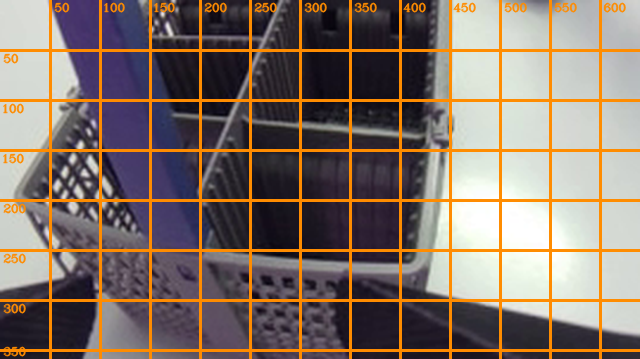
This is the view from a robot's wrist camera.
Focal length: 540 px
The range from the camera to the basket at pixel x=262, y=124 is 208 mm.
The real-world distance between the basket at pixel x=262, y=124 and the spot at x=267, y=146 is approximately 10 mm.
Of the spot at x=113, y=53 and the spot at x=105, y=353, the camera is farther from the spot at x=105, y=353.
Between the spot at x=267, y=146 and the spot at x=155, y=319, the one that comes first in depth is the spot at x=267, y=146.
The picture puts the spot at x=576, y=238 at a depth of 280 mm.
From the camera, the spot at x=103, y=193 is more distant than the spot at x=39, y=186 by 35 mm.
